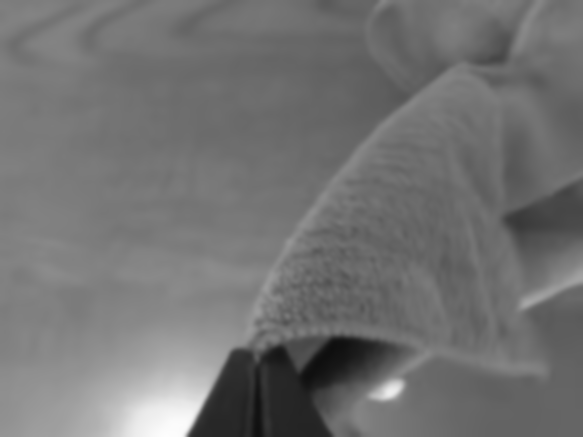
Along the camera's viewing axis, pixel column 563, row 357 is 32.2 centimeters out.
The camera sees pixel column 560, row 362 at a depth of 32.2 centimeters.
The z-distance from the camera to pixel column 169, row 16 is 41.7 centimeters.
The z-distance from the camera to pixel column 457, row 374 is 33.0 centimeters.
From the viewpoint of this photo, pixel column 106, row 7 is 43.0 centimeters away.
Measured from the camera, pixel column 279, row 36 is 39.5 centimeters away.
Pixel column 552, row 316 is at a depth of 32.8 centimeters.
